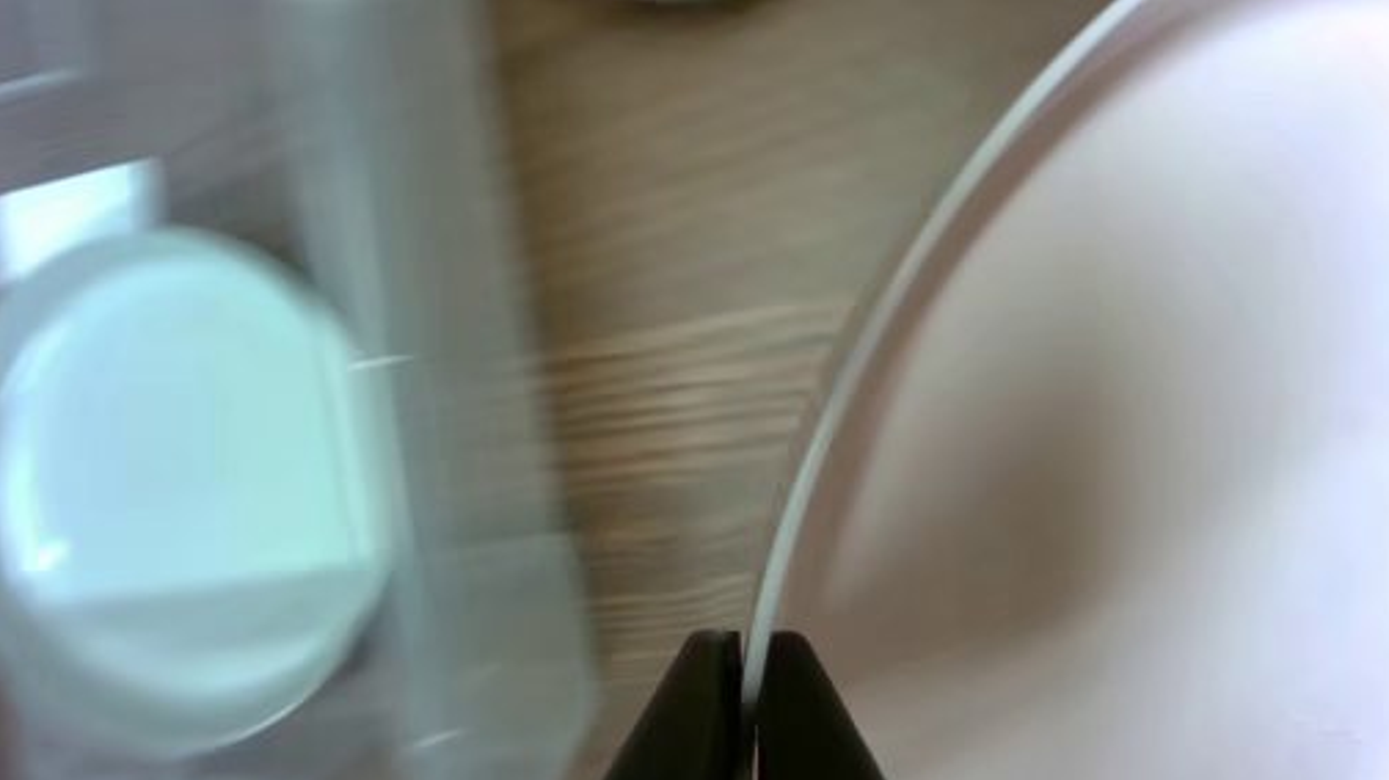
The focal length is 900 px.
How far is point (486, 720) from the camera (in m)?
0.327
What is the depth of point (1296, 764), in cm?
13.5
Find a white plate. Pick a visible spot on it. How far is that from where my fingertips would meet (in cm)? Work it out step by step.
Where the fingertips would meet: pixel (734, 686), depth ≈ 9.5 cm
White plate: pixel (158, 544), depth ≈ 33.3 cm
Forward = object depth − fingertip depth = 33.3 − 9.5 = 23.8 cm
Right of the fingertips ≈ -21.7 cm
Down from the fingertips ≈ 3.5 cm
Straight-line distance = √(forward² + right² + down²) = √(23.8² + (-21.7)² + 3.5²) = 32.4 cm
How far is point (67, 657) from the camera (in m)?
0.328
